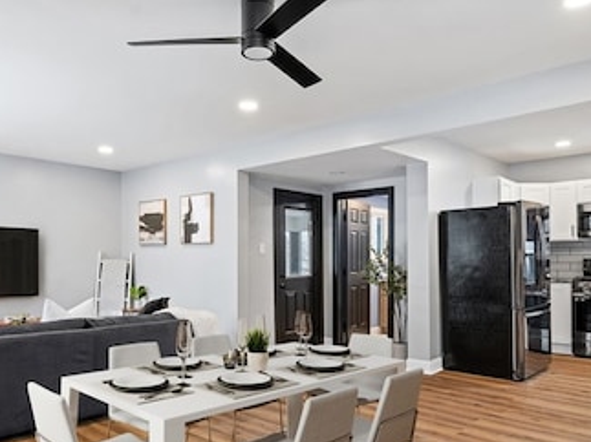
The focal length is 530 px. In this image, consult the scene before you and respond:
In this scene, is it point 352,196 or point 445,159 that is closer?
point 445,159

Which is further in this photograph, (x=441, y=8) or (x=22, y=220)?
(x=22, y=220)

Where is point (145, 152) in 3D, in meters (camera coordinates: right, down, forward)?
(-1.87, -0.83, 6.60)

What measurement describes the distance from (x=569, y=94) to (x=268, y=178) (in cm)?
376

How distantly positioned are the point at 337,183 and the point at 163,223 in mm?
2498

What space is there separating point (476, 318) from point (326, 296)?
2.57m

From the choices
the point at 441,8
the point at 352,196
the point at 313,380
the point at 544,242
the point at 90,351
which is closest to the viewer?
the point at 313,380

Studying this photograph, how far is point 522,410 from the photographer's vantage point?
169 inches

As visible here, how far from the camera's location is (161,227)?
7.21 m

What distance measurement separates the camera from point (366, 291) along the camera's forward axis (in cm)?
802

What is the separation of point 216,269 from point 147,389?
14.5 feet

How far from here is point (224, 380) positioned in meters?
2.18

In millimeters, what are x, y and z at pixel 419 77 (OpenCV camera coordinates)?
(912, -1045, 4079)

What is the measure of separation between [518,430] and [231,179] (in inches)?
161

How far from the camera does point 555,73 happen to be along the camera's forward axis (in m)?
3.93

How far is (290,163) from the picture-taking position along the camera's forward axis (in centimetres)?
595

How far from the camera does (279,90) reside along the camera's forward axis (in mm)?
4337

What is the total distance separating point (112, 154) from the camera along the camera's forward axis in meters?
6.67

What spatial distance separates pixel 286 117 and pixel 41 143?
2.98 m

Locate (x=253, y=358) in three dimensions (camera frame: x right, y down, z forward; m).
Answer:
(-0.20, 0.65, 2.41)

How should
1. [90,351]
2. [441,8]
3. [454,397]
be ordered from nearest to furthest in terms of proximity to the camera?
[441,8], [90,351], [454,397]

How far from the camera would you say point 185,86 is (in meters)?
4.21

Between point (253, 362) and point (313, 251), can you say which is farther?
point (313, 251)
